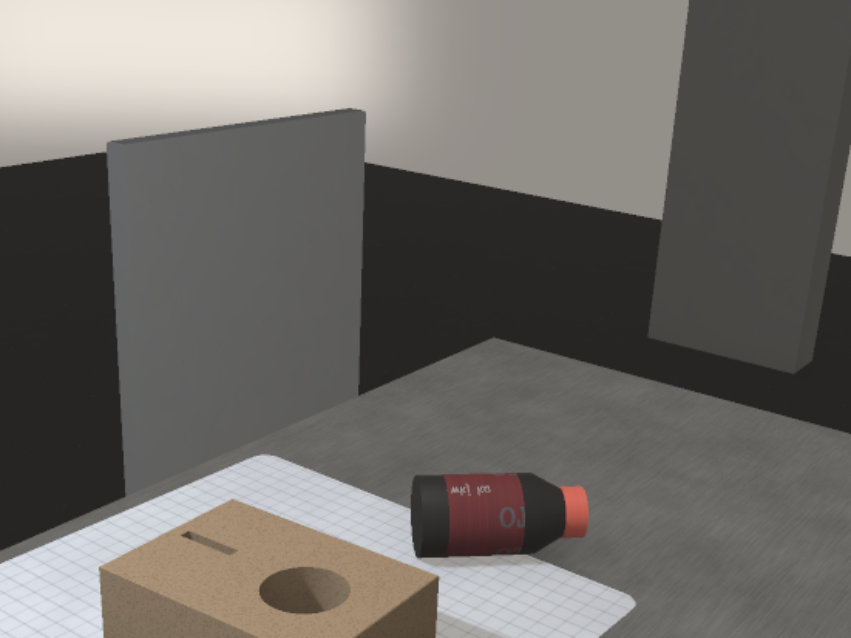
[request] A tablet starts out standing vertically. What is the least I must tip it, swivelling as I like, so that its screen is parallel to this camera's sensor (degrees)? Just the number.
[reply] 18
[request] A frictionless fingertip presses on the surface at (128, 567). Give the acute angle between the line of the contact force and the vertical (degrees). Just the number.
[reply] 0
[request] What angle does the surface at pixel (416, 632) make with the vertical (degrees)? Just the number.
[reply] 0
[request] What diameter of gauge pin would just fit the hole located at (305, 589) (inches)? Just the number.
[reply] 1.6
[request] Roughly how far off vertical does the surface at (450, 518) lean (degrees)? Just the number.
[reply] 24
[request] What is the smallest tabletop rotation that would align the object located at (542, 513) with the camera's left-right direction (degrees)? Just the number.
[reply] 8
